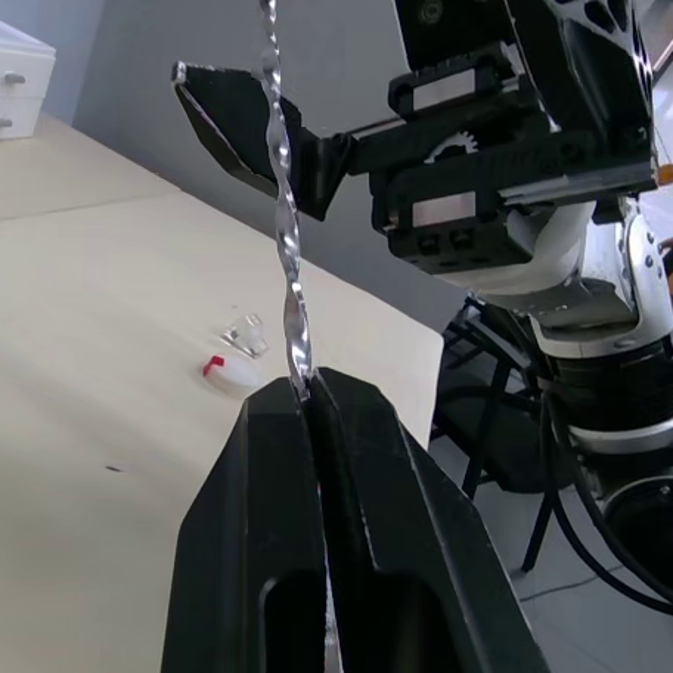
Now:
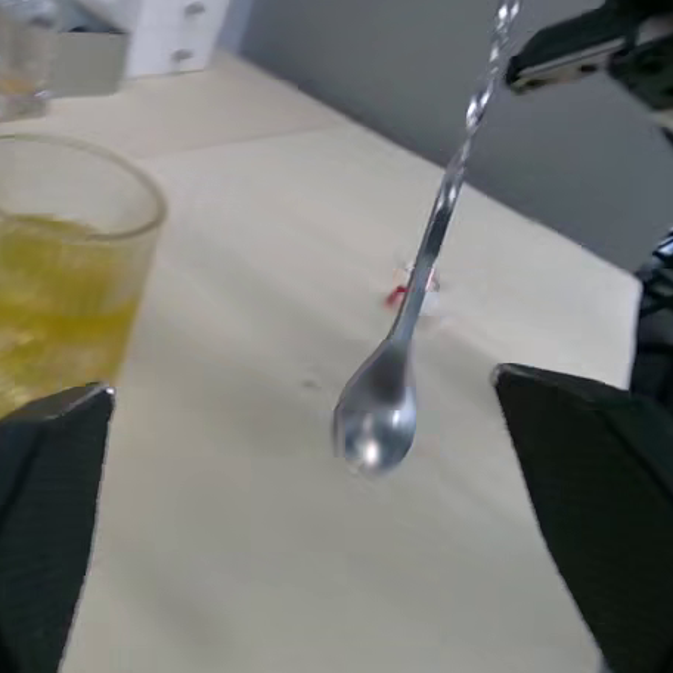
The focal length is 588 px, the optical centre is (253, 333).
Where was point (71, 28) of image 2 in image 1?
out of view
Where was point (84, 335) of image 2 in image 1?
out of view
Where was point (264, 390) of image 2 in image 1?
[62, 479]
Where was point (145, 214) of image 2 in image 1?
out of view
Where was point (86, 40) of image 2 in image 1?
out of view
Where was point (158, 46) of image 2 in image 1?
out of view
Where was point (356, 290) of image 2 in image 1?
[172, 363]
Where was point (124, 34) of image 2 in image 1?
out of view
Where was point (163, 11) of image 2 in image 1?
out of view
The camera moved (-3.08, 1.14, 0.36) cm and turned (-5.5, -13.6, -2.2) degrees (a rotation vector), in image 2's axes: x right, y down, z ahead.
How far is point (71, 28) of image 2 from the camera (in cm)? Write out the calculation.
Match in image 1: out of view, so can't triangulate
Depth by eye ≈ 48.7 cm
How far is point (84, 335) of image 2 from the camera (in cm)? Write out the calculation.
Match in image 1: out of view, so can't triangulate
Depth by eye ≈ 20.2 cm
